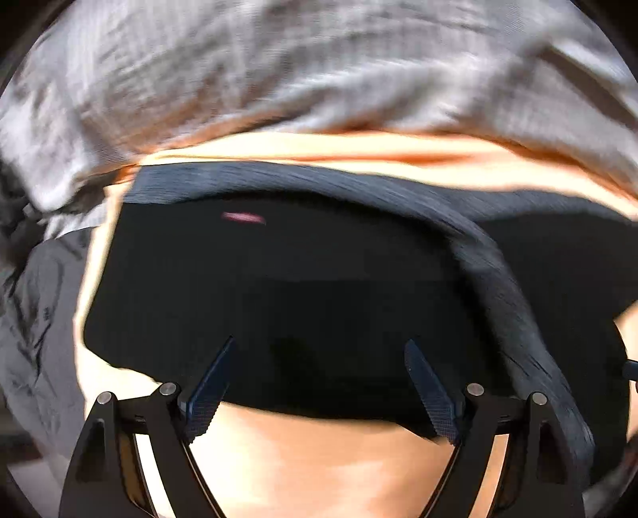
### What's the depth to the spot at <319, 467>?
5.0 inches

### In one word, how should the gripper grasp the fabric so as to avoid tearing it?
Gently

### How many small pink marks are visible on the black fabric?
There is one small pink mark on the black fabric.

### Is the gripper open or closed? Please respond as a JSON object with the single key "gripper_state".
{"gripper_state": "open"}

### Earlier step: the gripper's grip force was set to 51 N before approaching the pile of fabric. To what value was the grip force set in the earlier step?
It was 51 N.

